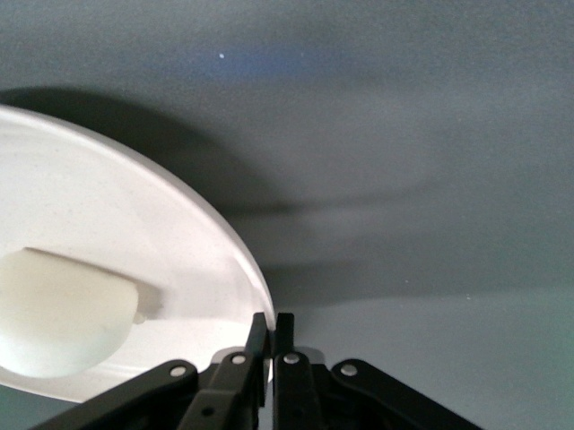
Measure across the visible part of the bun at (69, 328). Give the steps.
Actual size ≈ 5.3 cm
Edges: (69, 258), (69, 374)
Apparent size = 374 - 258 = 116 px
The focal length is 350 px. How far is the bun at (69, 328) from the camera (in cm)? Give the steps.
Depth = focal length * actual size / apparent size = 350 * 5.3 / 116 = 16.0 cm
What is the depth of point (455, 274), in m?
0.167
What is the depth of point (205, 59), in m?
0.107
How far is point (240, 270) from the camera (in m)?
0.156
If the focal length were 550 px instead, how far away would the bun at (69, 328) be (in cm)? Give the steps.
Depth = focal length * actual size / apparent size = 550 * 5.3 / 116 = 25.1 cm
